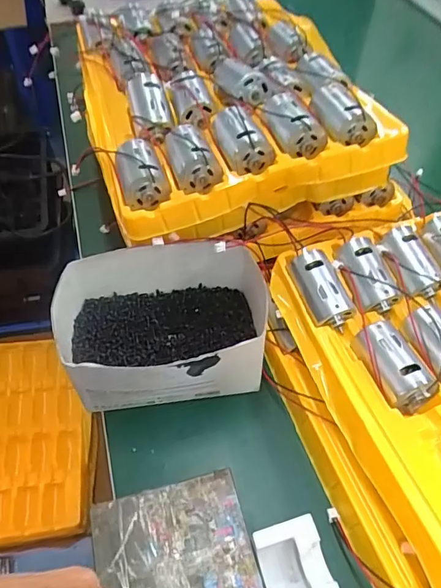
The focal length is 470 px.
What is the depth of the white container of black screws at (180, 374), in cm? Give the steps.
Opposite edges: (52, 326), (267, 326)
Actual size ≈ 16.9 cm
Apparent size = 267 − 52 = 215 px
Distance from the camera = focal length × actual size / apparent size = 470 × 16.9 / 215 = 36.9 cm
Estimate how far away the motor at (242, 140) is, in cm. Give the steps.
Opposite edges: (219, 111), (261, 173)
Actual size ≈ 5.8 cm
Apparent size = √((261 − 219)² + (173 − 111)²) = 75 px
Distance from the camera = focal length × actual size / apparent size = 470 × 5.8 / 75 = 36.3 cm
